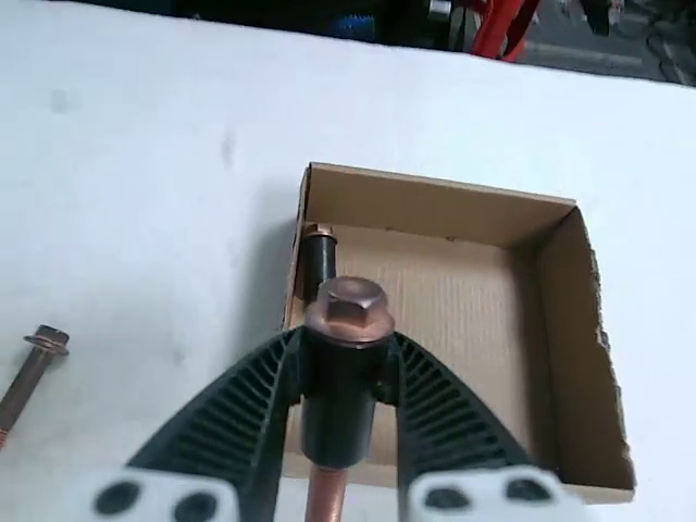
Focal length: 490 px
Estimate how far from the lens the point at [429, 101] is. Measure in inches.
14.8 in.
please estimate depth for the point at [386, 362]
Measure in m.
0.121 m.
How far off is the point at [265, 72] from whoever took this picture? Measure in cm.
36.0 cm.
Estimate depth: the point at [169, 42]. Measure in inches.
14.0 in.
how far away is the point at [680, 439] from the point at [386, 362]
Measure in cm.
25.8 cm.
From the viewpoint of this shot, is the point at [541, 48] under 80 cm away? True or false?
False.
